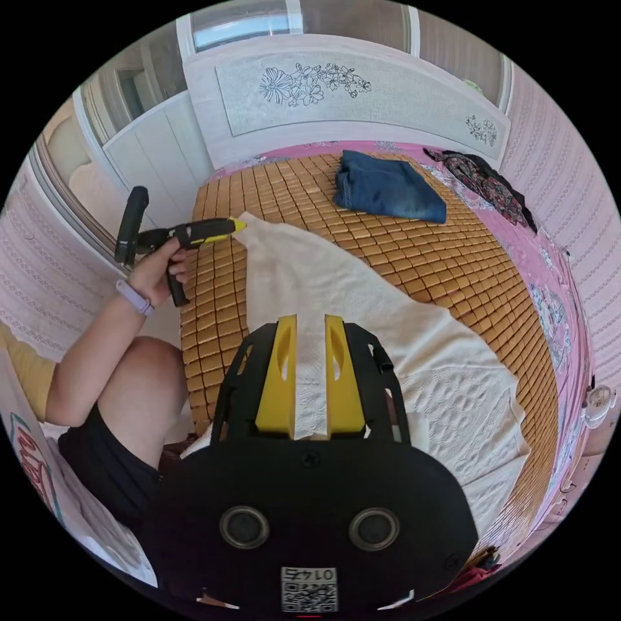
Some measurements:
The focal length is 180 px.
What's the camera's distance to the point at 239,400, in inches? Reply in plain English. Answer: The estimated depth of the point at 239,400 from the camera is 2.6in.
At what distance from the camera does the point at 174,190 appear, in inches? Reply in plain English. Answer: The z-distance from the camera to the point at 174,190 is 24.1in.
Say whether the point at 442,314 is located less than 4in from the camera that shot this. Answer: no
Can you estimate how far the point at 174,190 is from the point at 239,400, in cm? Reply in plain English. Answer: The distance of the point at 239,400 from the point at 174,190 is about 108.0cm.
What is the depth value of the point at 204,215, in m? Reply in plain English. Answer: The distance from the camera to the point at 204,215 is 0.380m.
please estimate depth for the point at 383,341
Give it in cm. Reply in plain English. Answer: The point at 383,341 has a depth from the camera of 24.2cm.
